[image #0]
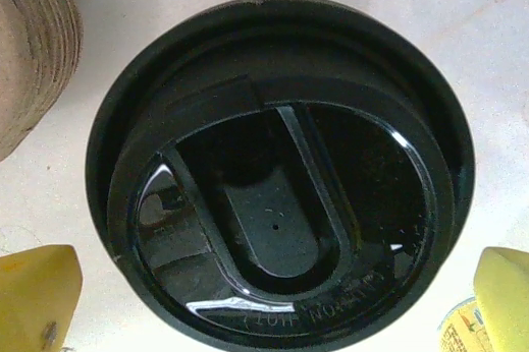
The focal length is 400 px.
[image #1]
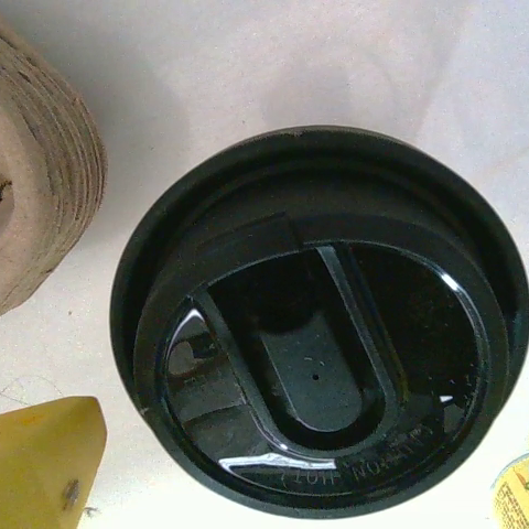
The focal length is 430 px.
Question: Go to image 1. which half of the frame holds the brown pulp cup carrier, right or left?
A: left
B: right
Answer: A: left

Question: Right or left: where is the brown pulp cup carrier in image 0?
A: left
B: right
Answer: A: left

